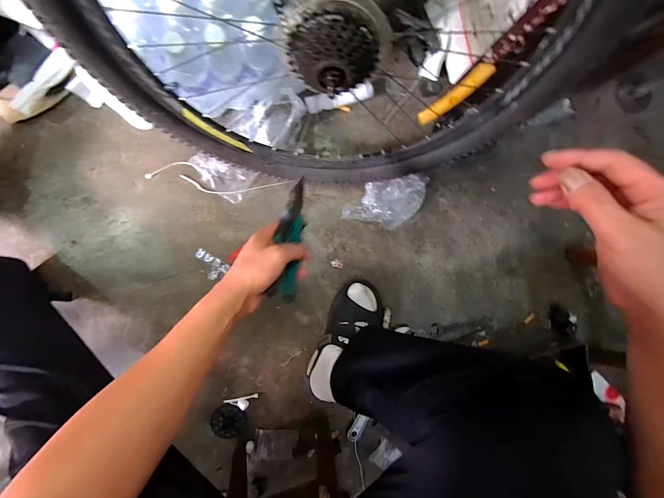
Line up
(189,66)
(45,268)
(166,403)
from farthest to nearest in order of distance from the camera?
1. (45,268)
2. (189,66)
3. (166,403)

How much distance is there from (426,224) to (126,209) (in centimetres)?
68.1

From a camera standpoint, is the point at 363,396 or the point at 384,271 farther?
the point at 384,271

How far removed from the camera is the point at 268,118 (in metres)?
0.644

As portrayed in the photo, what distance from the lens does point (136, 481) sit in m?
0.257

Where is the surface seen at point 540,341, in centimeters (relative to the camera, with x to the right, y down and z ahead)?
(50.1, 22.2, 70.2)

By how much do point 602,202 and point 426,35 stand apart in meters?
0.631

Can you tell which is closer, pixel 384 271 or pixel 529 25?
pixel 529 25

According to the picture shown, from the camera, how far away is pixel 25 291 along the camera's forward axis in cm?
52.1

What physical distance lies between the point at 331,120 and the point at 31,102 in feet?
1.989

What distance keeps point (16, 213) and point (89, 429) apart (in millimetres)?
628

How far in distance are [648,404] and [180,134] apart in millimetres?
670

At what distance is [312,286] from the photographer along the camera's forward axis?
27.03 inches

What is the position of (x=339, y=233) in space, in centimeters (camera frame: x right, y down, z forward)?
(2.0, -3.6, 68.8)

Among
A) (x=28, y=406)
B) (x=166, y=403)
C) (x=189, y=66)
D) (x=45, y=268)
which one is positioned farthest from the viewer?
(x=45, y=268)

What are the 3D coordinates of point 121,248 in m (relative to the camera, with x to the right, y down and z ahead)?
(-0.459, 0.000, 0.642)

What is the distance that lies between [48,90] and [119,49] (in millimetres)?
373

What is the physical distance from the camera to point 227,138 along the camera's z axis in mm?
540

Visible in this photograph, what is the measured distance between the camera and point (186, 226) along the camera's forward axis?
2.131 feet

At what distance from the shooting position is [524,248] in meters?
0.734

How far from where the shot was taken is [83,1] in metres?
0.317

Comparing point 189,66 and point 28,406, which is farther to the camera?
point 189,66

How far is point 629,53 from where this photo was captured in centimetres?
58.3
